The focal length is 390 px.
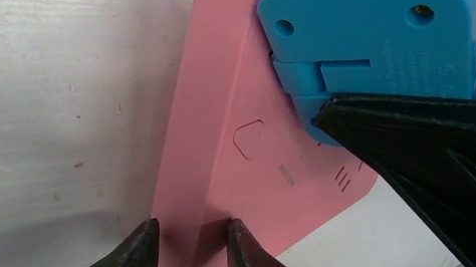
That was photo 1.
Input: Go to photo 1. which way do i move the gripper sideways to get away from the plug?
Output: left
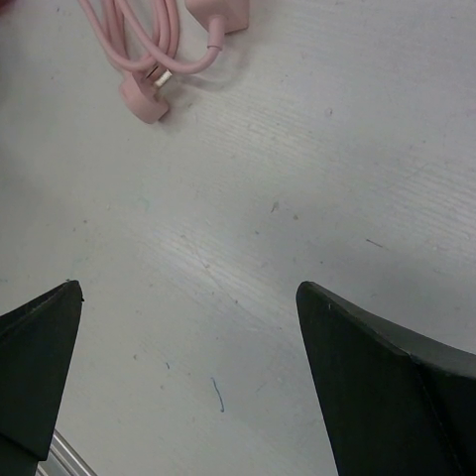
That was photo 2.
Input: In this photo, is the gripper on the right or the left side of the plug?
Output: right
